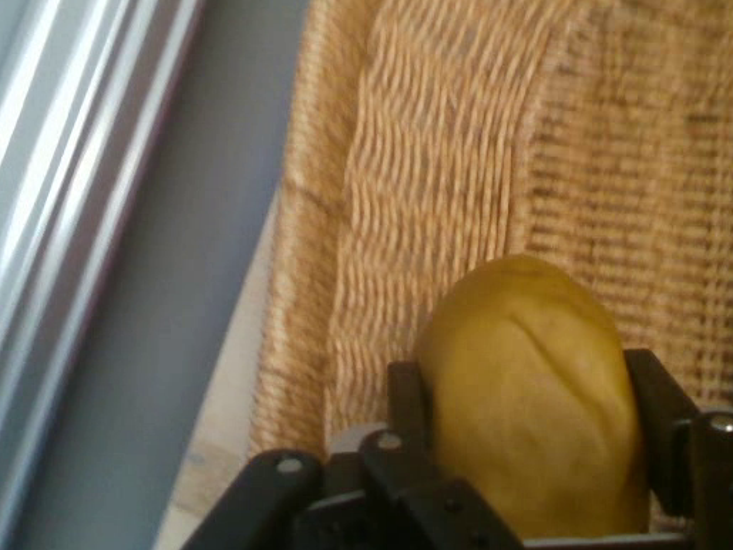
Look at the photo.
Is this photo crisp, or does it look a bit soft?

A bit soft and grainy

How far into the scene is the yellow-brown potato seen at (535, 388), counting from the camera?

16.1 centimeters

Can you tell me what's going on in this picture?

A black gripper is holding a smooth, rounded yellow-brown object that looks like a potato over a tan woven basket, with a shiny metallic ridged surface off to the left.

